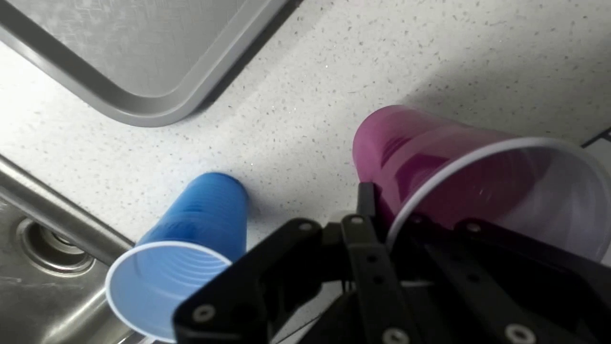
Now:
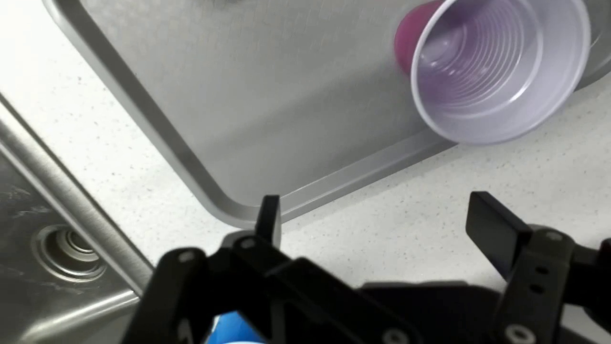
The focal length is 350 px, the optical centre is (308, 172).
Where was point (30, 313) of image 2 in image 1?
[46, 320]
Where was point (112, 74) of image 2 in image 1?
out of view
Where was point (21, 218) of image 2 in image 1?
out of view
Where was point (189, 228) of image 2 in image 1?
[107, 152]
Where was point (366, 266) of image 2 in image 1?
[341, 142]
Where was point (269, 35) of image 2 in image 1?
out of view
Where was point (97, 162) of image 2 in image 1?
out of view
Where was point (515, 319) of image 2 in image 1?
on the gripper
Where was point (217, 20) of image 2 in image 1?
out of view
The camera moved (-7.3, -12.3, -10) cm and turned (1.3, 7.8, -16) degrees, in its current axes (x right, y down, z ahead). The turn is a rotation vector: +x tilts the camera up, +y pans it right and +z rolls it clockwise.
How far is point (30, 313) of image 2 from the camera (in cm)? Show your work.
Match in image 1: (46, 320)
Lens distortion: small
Corrected for the turn = (46, 320) rotated by (-1.3, -7.8, 16) degrees = (-78, 253)
Shift in x = -78 - 30 = -108 px
Pixels from centre = -78 - 308 = -386 px
Depth = (focal length × move right - pixels from centre × move ahead) / shift = (350 × (-7.3) - (-386) × (-10)) / (-108) = (-2555 - 3860) / (-108) = -6415 / (-108) = 59.4 cm
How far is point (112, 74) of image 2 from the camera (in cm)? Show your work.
Match in image 1: out of view, so can't triangulate
Estimated depth ≈ 30.0 cm
